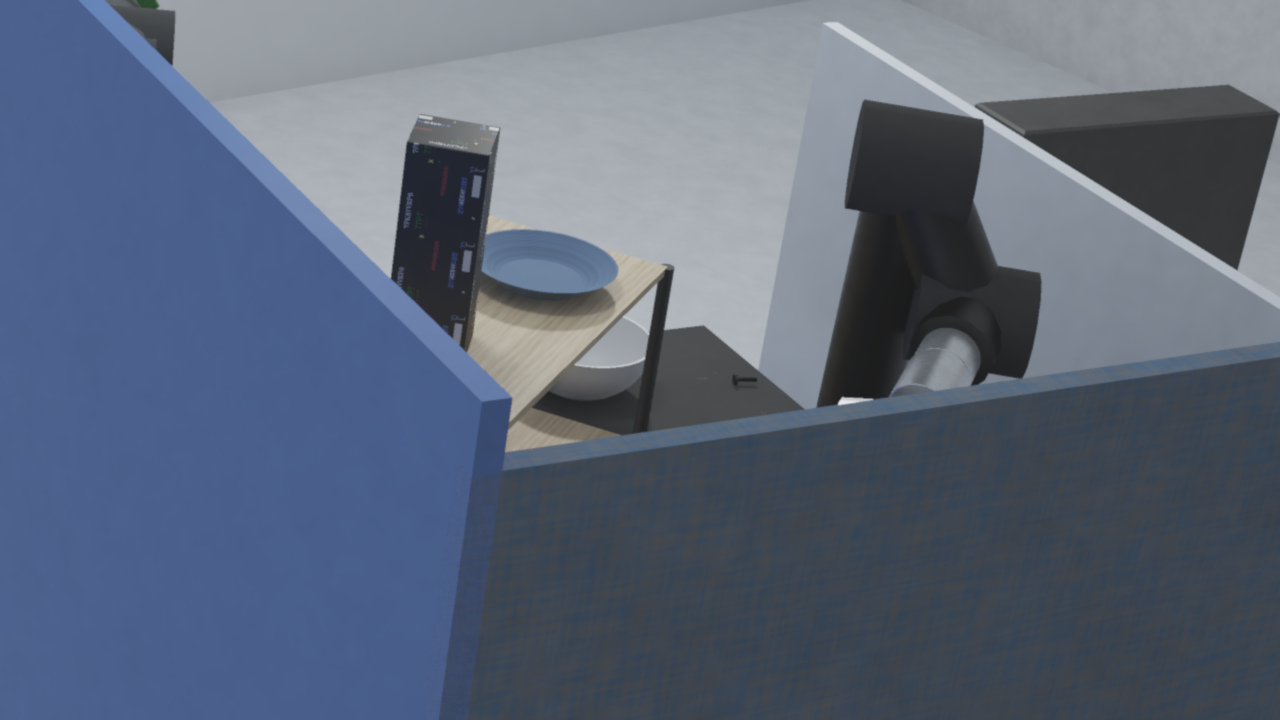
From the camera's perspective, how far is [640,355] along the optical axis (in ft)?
9.479

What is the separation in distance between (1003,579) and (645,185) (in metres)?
3.641

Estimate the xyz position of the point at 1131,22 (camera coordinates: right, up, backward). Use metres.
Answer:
(1.184, 0.813, -6.313)

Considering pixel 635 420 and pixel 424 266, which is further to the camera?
pixel 635 420

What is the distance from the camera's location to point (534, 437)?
2741 mm

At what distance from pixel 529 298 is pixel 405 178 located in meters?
0.276

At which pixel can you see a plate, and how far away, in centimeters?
(546, 264), 263.2 centimeters

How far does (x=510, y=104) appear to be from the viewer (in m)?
5.705

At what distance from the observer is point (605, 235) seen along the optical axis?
5.132m

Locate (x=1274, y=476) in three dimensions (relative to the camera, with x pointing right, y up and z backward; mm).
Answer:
(461, -85, -1904)

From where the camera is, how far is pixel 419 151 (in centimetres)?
231.5

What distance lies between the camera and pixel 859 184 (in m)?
2.232

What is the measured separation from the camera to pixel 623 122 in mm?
5708

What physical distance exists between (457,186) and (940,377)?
0.471 metres

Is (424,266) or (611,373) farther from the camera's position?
(611,373)

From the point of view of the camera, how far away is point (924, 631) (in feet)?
5.850

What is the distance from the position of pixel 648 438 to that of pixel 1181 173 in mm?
2339

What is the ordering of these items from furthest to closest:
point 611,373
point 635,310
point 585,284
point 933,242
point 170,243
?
1. point 635,310
2. point 611,373
3. point 585,284
4. point 933,242
5. point 170,243
